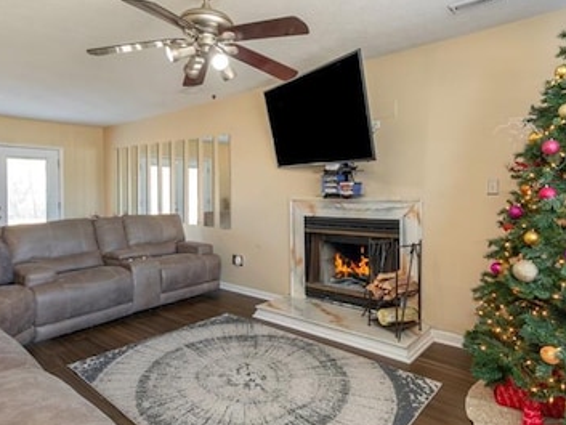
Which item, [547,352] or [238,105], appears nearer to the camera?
[547,352]

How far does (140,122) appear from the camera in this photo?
5809 millimetres

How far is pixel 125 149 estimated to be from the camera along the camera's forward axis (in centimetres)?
609

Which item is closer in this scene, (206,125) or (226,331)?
(226,331)

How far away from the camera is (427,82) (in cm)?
342

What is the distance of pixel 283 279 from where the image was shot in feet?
14.1

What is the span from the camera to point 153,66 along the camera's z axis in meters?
3.47

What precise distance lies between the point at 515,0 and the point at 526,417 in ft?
7.99

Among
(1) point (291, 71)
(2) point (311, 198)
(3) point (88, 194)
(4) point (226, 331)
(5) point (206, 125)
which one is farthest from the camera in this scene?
(3) point (88, 194)

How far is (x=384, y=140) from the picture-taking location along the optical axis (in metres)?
3.65

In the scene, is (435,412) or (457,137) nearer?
(435,412)

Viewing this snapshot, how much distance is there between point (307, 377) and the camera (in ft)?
8.50

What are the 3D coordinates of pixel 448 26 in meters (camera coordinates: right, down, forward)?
(1.15, -1.36, 3.06)

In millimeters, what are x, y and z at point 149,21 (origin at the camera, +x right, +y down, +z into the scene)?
(-932, -1317, 2485)

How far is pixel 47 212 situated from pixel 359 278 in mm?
5089

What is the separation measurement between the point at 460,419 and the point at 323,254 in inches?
80.6

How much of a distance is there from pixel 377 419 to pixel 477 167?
203 centimetres

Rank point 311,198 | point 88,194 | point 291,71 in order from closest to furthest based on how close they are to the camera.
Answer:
point 291,71
point 311,198
point 88,194

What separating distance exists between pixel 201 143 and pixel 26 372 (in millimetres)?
3920

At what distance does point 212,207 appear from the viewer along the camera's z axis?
4.95 m

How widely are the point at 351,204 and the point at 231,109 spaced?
6.35 feet

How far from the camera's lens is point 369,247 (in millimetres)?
3810

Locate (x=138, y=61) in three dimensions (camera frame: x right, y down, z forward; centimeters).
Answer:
(-135, -140, 332)
